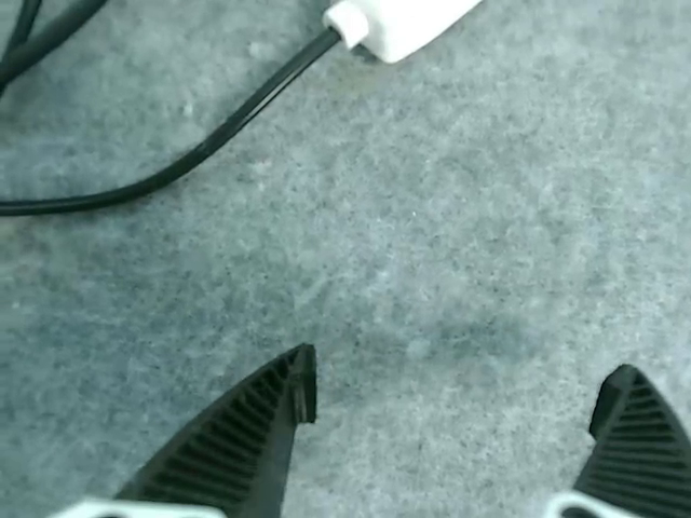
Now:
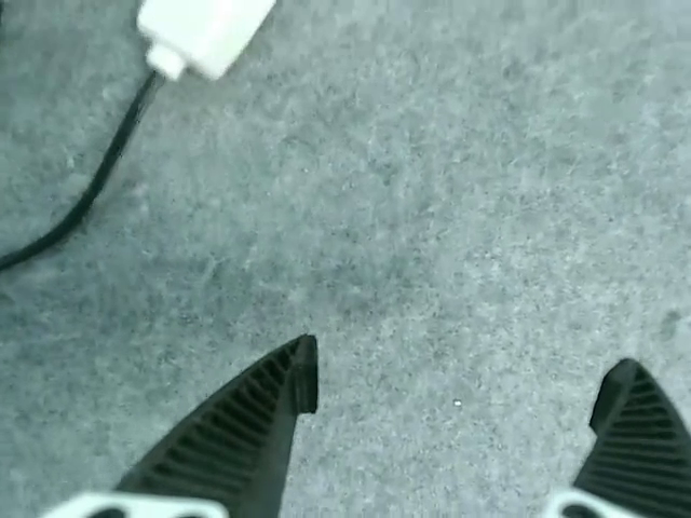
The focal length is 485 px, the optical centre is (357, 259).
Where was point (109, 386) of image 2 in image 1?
[135, 401]
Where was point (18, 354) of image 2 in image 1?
[33, 325]
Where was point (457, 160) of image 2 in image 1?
[642, 237]
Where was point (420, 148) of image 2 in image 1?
[601, 211]
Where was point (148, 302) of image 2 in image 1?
[224, 304]
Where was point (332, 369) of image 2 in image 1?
[431, 456]
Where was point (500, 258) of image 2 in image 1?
[671, 368]
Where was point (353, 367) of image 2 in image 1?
[459, 460]
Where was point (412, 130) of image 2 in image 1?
[595, 188]
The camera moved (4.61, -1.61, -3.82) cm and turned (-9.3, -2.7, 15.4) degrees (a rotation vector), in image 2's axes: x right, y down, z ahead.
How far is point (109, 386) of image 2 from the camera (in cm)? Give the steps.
Match in image 1: (135, 401)
Lens distortion: small
With the camera's turn undone = (135, 401) rotated by (9.3, 2.7, -15.4) degrees = (203, 365)
Parallax in x = 203 - 109 = 94 px
Pixels from centre = 203 - 357 = -154 px
Depth = (focal length * move right - pixels from centre * move ahead) / parallax = (485 * 4.61 - (-154) * (-3.82)) / 94 = (2235.85 - 588.28) / 94 = 1647.57 / 94 = 17.5 cm
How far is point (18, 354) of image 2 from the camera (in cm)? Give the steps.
Match in image 1: (33, 325)
Lens distortion: small
With the camera's turn undone = (33, 325) rotated by (9.3, 2.7, -15.4) degrees = (89, 322)
Parallax in x = 89 - 18 = 71 px
Pixels from centre = 89 - 357 = -268 px
Depth = (focal length * move right - pixels from centre * move ahead) / parallax = (485 * 4.61 - (-268) * (-3.82)) / 71 = (2235.85 - 1023.76) / 71 = 1212.09 / 71 = 17.1 cm
